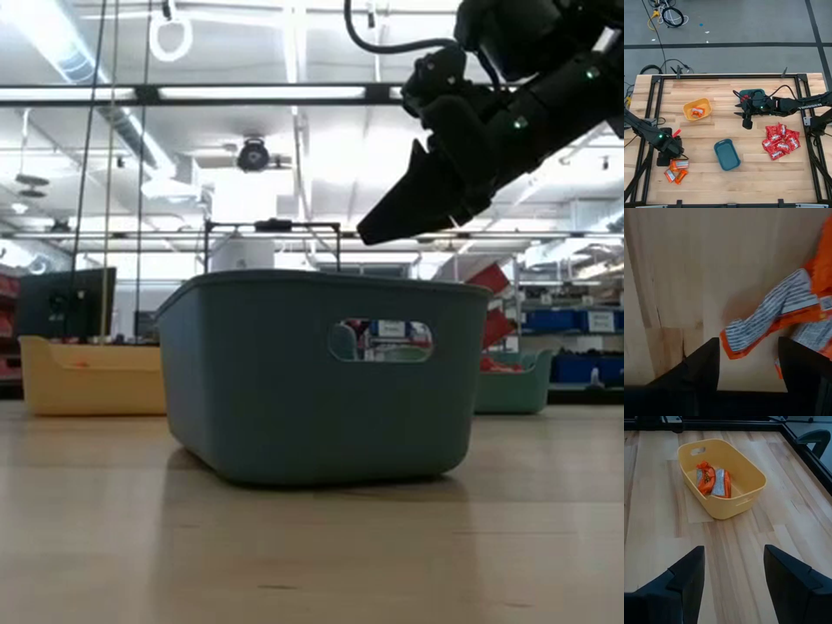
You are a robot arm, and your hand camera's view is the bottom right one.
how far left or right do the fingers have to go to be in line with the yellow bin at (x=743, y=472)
1.8 inches to the right

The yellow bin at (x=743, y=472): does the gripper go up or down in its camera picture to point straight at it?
Up

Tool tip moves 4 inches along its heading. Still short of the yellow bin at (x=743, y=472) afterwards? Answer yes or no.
Yes

